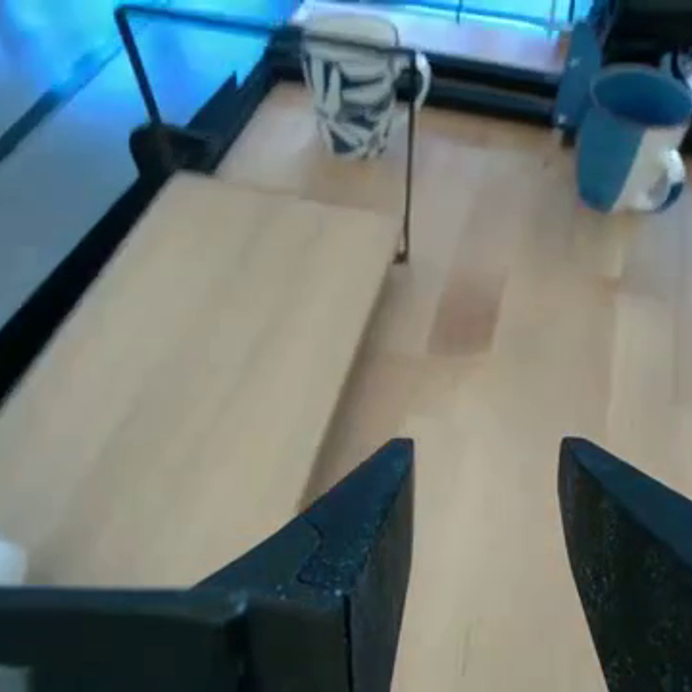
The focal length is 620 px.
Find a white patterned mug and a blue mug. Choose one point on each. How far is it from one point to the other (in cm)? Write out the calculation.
White patterned mug: pixel (350, 75), depth ≈ 51.8 cm
Blue mug: pixel (641, 104), depth ≈ 53.7 cm
Gap in the image plane ≈ 25.0 cm
Depth gap = 53.7 − 51.8 = 1.9 cm
Straight-line distance = √(gap in the image plane² + depth gap²) = √(25.0² + 1.9²) = 25.1 cm
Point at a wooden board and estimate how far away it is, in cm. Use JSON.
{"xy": [137, 464], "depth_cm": 36.5}
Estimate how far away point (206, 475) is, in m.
0.364
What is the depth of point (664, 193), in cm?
55.0
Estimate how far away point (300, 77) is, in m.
0.668
